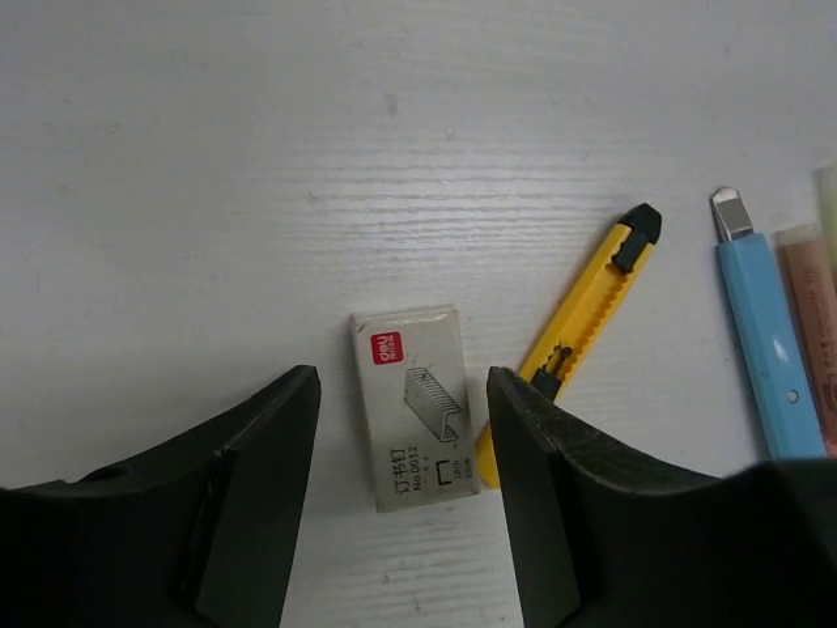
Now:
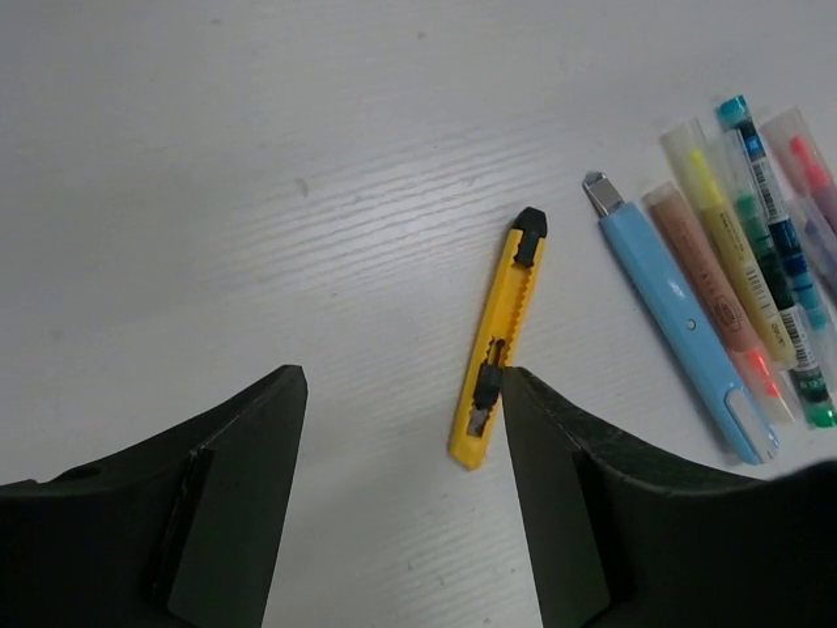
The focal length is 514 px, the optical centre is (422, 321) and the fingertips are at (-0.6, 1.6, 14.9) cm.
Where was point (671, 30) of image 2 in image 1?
out of view
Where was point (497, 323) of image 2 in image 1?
[569, 328]
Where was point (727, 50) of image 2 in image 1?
out of view
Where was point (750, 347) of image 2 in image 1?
out of view
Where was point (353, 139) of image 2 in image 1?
[465, 67]
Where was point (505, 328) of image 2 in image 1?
[576, 336]
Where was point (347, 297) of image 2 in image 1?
[403, 247]
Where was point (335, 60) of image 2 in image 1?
out of view
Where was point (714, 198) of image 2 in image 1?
out of view
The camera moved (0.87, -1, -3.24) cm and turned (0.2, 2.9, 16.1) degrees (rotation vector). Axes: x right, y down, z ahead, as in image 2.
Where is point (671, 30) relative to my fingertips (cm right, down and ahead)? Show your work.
In image 1: out of view, so can't triangulate
Depth ~ 22.9 cm
Right of the camera ~ 11.3 cm
Down from the camera ~ -13.1 cm
Offset = (right, down, depth) - fingertips = (11.3, -13.1, 22.9) - (-0.6, 1.6, 14.9) = (11.9, -14.7, 8.0) cm
Would closing now pinch that exact spot? no
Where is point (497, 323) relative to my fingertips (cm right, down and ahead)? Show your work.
In image 1: (569, 328)
Lens distortion: small
With the camera's turn undone = (569, 328) rotated by (-0.2, -2.9, -16.1) degrees = (538, 293)
Disparity in x = 538 - 497 = 41 px
Pixels from centre = 538 - 422 = 116 px
Depth = (focal length * move right - pixels from centre * move ahead) / disparity = (514 * 0.87 - 116 * (-3.24)) / 41 = (447.18 - (-375.84)) / 41 = 823.02 / 41 = 20.1 cm
Right of the camera = (x - centre x) * depth / focal length = (497 - 422) * 20.1 / 514 = 2.9 cm
Down from the camera = (y - centre y) * depth / focal length = (323 - 321) * 20.1 / 514 = 0.1 cm
Offset = (right, down, depth) - fingertips = (2.9, 0.1, 20.1) - (-0.6, 1.6, 14.9) = (3.5, -1.5, 5.2) cm
Would closing now pinch that exact spot? no
